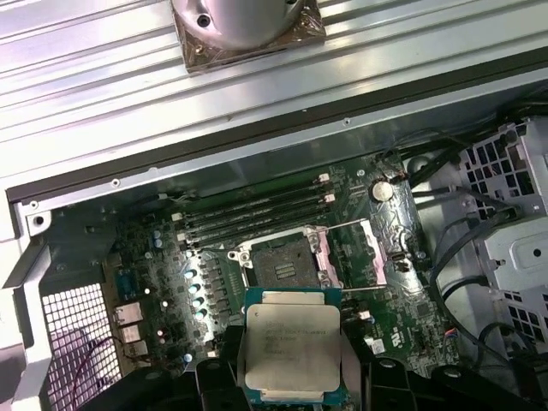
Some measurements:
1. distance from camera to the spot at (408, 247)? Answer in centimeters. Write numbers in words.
Thirty-four centimetres
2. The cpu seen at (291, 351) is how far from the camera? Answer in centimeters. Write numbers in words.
Fifteen centimetres
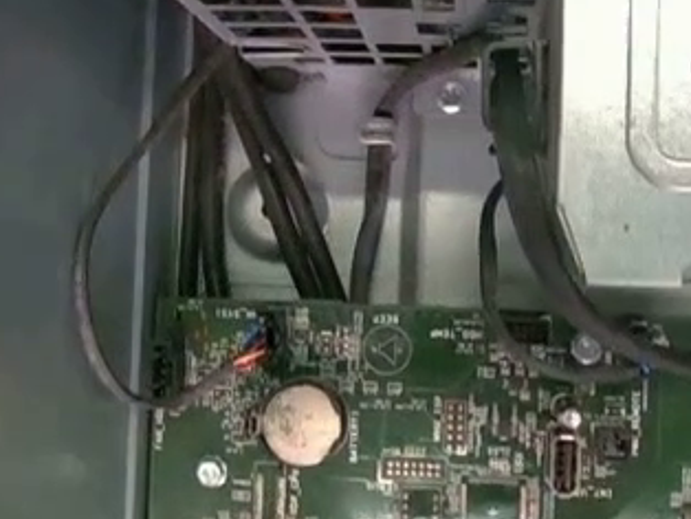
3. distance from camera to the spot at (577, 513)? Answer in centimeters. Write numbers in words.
Twenty-two centimetres
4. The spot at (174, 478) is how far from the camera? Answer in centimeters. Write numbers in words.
Twenty-three centimetres
